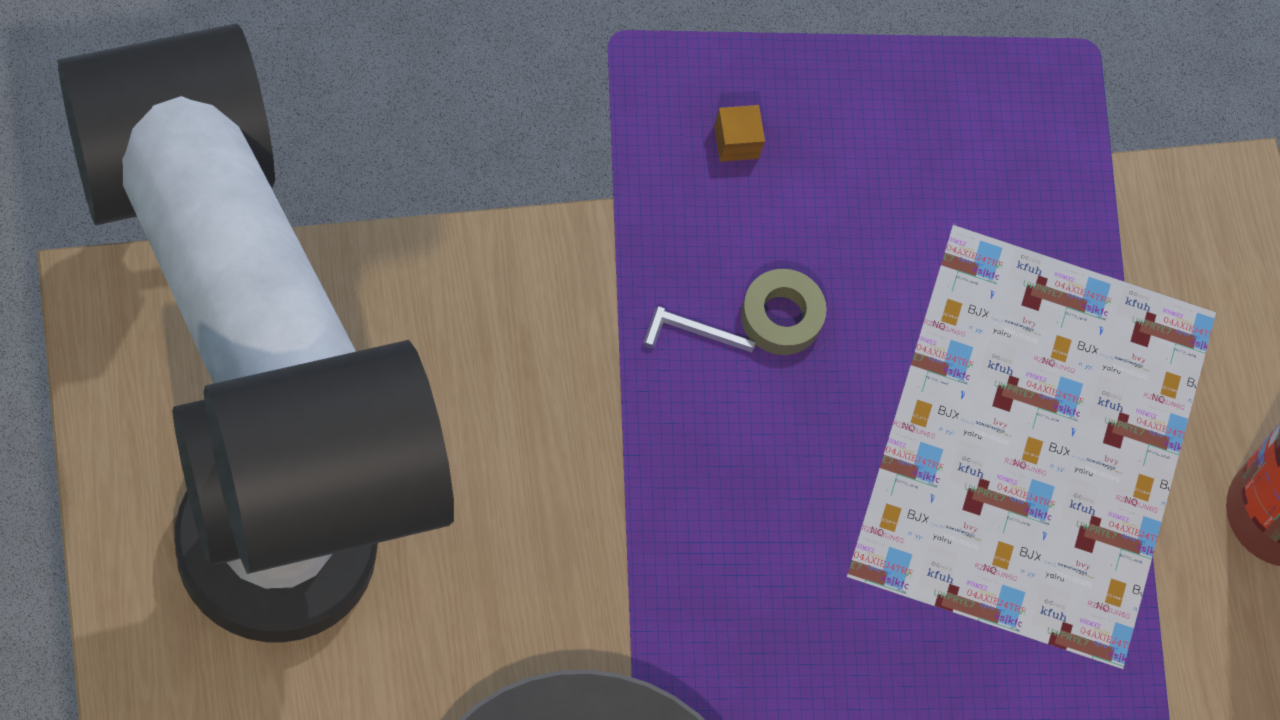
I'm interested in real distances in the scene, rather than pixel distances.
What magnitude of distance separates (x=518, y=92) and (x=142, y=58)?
113.2 cm

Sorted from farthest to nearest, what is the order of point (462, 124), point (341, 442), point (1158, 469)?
point (462, 124)
point (1158, 469)
point (341, 442)

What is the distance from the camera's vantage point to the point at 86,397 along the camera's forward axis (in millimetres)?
2286

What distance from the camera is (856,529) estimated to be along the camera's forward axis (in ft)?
7.589

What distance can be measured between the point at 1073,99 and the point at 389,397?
89.1cm

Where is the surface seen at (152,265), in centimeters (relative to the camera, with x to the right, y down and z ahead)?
(-35.7, -6.9, 232.9)

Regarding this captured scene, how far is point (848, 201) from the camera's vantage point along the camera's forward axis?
2412 millimetres

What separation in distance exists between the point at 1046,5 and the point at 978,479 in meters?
1.010

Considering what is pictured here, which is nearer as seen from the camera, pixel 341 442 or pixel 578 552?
pixel 341 442

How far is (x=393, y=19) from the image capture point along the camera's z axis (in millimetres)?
3140

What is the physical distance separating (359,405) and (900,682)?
0.664 metres

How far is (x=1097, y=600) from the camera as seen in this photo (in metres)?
2.313

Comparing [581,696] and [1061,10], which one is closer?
[581,696]

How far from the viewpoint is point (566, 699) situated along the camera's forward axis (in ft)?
7.269

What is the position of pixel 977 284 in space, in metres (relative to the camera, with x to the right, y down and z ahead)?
(0.254, -0.057, 2.397)

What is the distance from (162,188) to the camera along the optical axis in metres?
1.939

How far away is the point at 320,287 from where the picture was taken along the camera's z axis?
6.136 feet
